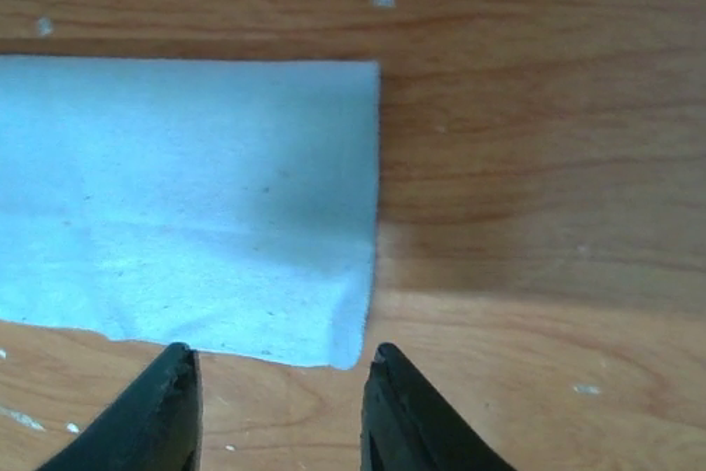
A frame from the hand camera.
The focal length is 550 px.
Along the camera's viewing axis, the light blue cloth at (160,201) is 0.11 m out.
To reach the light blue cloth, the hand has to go left.
